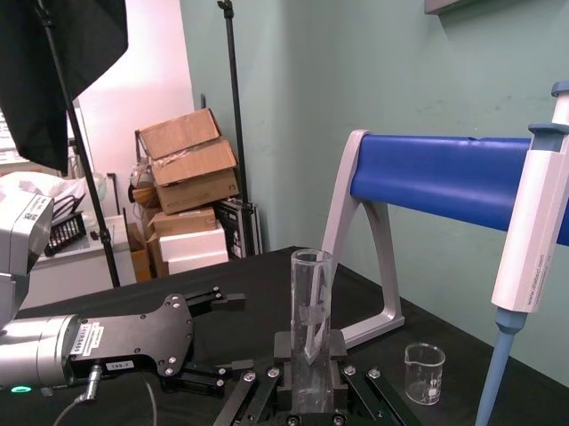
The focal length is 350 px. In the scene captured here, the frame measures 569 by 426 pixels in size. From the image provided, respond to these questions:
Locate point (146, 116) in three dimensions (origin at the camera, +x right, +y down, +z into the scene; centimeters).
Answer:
(-98.4, -70.9, 241.9)

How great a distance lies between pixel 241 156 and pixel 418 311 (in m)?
0.796

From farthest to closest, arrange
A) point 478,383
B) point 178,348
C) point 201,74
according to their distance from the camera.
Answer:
point 201,74 > point 478,383 > point 178,348

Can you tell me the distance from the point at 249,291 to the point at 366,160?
1.158 ft

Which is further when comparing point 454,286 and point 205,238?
point 205,238

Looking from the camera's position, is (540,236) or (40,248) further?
(40,248)

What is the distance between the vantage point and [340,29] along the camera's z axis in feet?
3.231

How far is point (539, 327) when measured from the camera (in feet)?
2.135

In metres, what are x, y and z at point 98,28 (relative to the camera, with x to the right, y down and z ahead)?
(-0.554, -0.556, 1.012)

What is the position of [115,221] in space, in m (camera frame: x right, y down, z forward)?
(-0.677, 0.011, 1.365)

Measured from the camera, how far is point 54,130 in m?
0.992

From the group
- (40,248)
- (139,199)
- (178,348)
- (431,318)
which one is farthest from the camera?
(139,199)

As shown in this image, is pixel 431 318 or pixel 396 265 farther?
pixel 396 265

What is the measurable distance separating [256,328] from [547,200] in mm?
409

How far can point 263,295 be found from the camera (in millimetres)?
617

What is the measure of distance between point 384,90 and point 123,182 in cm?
210.0

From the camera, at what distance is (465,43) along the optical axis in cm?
67.8

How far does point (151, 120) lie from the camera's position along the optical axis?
2441 mm

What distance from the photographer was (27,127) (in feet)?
2.959

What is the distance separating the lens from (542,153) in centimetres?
20.7

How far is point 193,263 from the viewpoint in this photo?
1.722 metres

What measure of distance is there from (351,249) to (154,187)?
136.5 centimetres

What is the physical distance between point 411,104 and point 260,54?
850 mm
